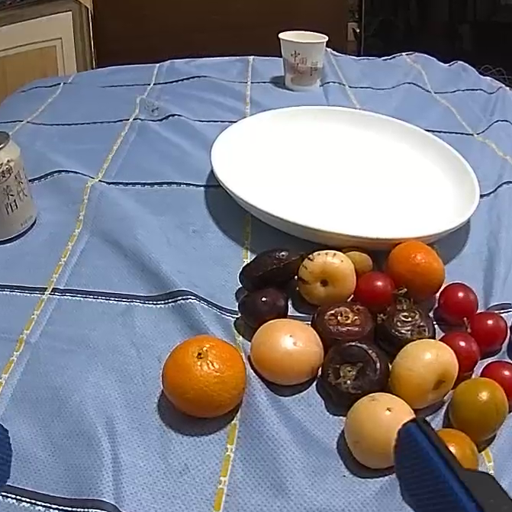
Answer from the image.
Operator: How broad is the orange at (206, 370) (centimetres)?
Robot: 4.6 centimetres
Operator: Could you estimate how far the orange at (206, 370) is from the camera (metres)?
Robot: 0.247 metres
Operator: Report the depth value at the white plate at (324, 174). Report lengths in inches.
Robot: 17.5 inches
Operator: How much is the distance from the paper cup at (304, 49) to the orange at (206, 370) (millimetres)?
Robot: 537 millimetres
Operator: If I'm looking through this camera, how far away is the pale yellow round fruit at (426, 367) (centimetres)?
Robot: 24.0 centimetres
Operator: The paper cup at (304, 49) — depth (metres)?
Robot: 0.591 metres
